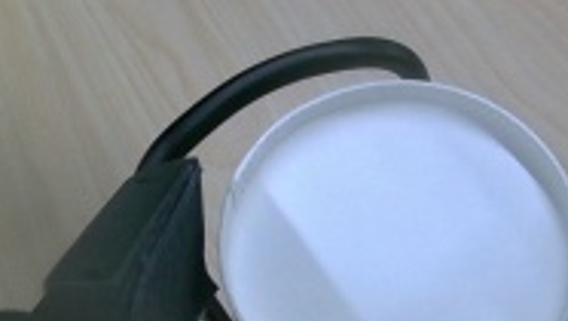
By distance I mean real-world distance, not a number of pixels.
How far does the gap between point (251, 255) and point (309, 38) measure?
0.233 meters

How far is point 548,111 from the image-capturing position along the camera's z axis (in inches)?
10.54

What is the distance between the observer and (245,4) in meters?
0.324

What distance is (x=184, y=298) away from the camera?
8.6 centimetres

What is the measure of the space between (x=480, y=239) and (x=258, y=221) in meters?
0.029

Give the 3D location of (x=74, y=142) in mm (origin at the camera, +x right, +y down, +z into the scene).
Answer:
(-90, -8, 296)

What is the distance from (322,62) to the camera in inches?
5.28

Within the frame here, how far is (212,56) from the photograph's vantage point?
0.311 meters

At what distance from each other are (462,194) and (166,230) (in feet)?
0.125

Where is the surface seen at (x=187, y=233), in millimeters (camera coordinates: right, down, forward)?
(-13, 10, 90)

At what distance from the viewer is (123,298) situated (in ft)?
0.228

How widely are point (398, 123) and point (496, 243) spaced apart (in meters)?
0.022

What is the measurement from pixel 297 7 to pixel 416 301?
25.6cm

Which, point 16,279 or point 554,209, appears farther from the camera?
point 16,279

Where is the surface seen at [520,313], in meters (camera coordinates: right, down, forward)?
(0.028, 0.018, 0.077)

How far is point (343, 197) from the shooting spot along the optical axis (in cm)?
8.8

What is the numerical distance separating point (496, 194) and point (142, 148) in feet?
0.726

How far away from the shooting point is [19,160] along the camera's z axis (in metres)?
0.296

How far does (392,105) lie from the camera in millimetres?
94
